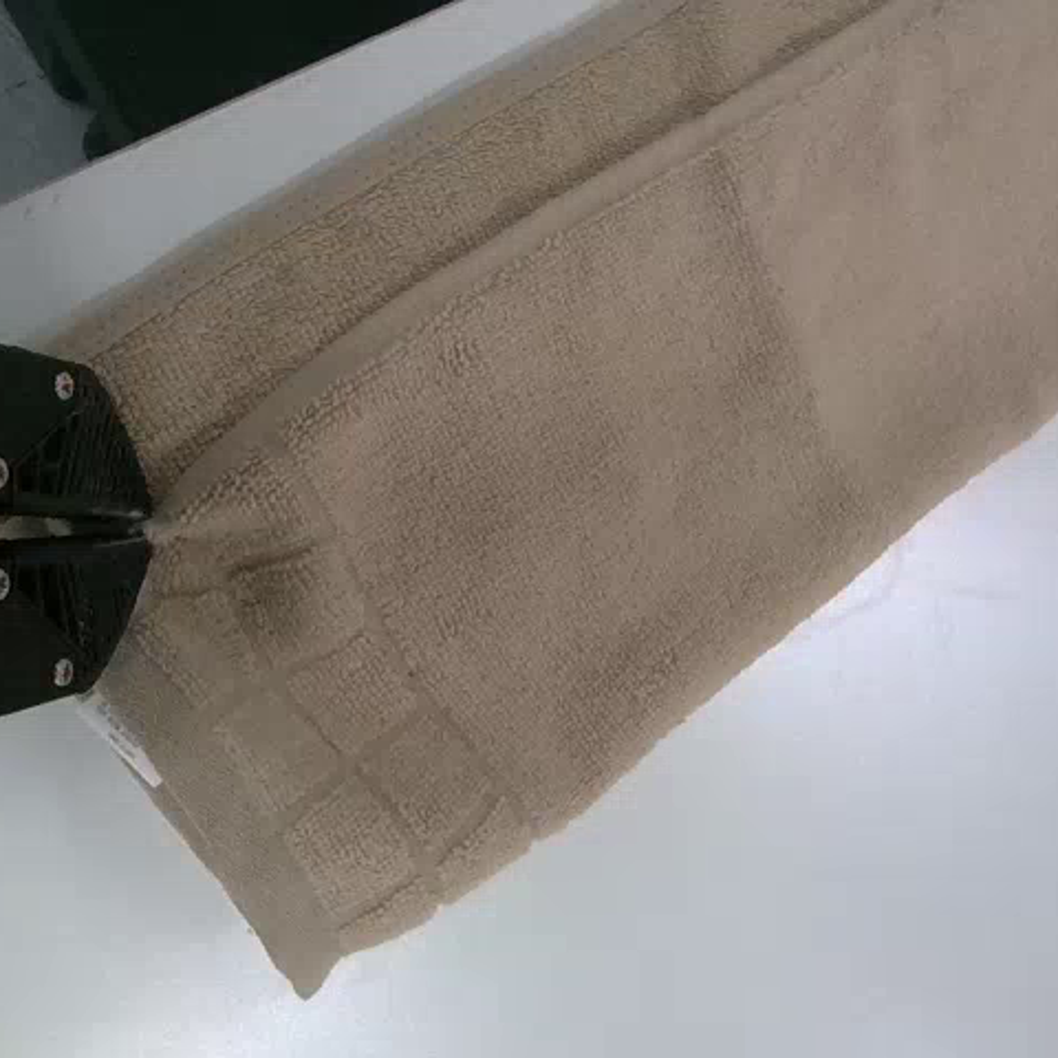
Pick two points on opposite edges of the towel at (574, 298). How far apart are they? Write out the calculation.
Physical span ≈ 17.9 cm
Edge pixels: (444, 104), (793, 627)
Span in pixels = √((793 − 444)² + (627 − 104)²) = 629 px
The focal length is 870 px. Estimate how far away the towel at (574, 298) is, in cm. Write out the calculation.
Distance from the camera = focal length × physical span ÷ span in pixels = 870 × 17.9 ÷ 629 = 24.8 cm
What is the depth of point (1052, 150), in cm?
27.7
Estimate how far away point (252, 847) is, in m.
0.206
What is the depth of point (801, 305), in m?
0.250
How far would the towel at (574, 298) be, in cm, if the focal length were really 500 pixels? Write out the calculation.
Distance from the camera = focal length × physical span ÷ span in pixels = 500 × 17.9 ÷ 629 = 14.2 cm
